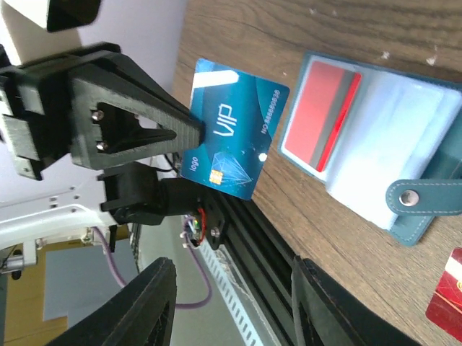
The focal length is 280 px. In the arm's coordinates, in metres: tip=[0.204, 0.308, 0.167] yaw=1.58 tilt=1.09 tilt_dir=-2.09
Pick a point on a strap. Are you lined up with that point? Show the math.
Strap: at (421, 197)
Where the gripper would land, going straight down: (447, 232)
Offset right in the picture ≈ 0.000 m
Offset up in the picture ≈ 0.022 m
Picture right, in the arm's axes = (cos(yaw), sin(yaw)) = (cos(1.58), sin(1.58)) = (-0.009, 1.000)
Picture up, in the arm's axes = (-sin(yaw), cos(yaw)) = (-1.000, -0.009)
Move = offset right × picture right + offset up × picture up = 0.000 × (-0.009, 1.000) + 0.022 × (-1.000, -0.009) = (-0.022, 0.000) m
Target = tip + move = (0.204, 0.308) + (-0.022, 0.000) = (0.182, 0.308) m
Distance to move = √((-0.022)² + 0.000²) = 0.022 m
Lined up (within 0.02 m)? 0.022 ≥ 0.02, so no
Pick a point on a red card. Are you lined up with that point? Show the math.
Red card: at (443, 313)
Where the gripper would land, going straight down: (447, 232)
Offset right in the picture ≈ -0.003 m
Offset up in the picture ≈ -0.052 m
Picture right, in the arm's axes = (cos(yaw), sin(yaw)) = (cos(1.58), sin(1.58)) = (-0.009, 1.000)
Picture up, in the arm's axes = (-sin(yaw), cos(yaw)) = (-1.000, -0.009)
Move = offset right × picture right + offset up × picture up = -0.003 × (-0.009, 1.000) + (-0.052) × (-1.000, -0.009) = (0.052, -0.003) m
Target = tip + move = (0.204, 0.308) + (0.052, -0.003) = (0.256, 0.305) m
Distance to move = √(0.052² + (-0.003)²) = 0.052 m
Lined up (within 0.02 m)? 0.052 ≥ 0.02, so no
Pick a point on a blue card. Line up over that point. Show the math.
Blue card: at (240, 104)
Where the gripper would land, going straight down: (447, 232)
Offset right in the picture ≈ -0.051 m
Offset up in the picture ≈ 0.074 m
Picture right, in the arm's axes = (cos(yaw), sin(yaw)) = (cos(1.58), sin(1.58)) = (-0.009, 1.000)
Picture up, in the arm's axes = (-sin(yaw), cos(yaw)) = (-1.000, -0.009)
Move = offset right × picture right + offset up × picture up = -0.051 × (-0.009, 1.000) + 0.074 × (-1.000, -0.009) = (-0.074, -0.052) m
Target = tip + move = (0.204, 0.308) + (-0.074, -0.052) = (0.130, 0.256) m
Distance to move = √((-0.074)² + (-0.052)²) = 0.090 m
Lined up already (within 0.02 m)? 0.090 ≥ 0.02, so no
